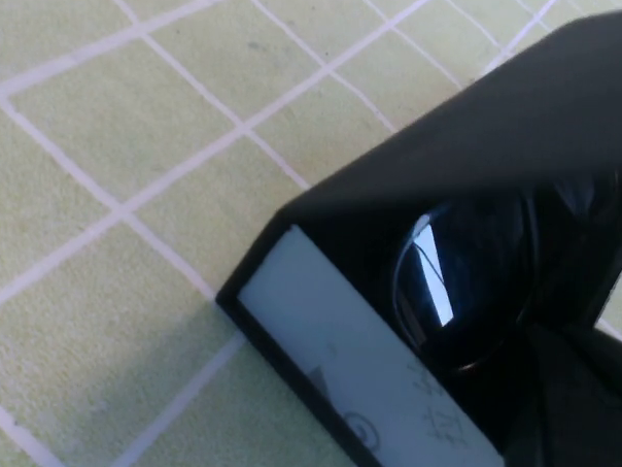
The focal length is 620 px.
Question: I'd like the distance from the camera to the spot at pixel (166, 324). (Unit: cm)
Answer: Roughly 13.2 cm from the viewpoint.

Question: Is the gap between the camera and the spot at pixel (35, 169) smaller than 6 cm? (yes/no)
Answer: No.

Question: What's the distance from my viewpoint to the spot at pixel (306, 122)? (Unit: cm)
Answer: 18.4 cm.

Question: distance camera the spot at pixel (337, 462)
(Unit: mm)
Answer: Its depth is about 134 mm.

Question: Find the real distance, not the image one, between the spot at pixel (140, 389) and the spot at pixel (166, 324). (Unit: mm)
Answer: About 15 mm.

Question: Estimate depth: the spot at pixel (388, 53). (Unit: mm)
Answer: About 221 mm from the camera.

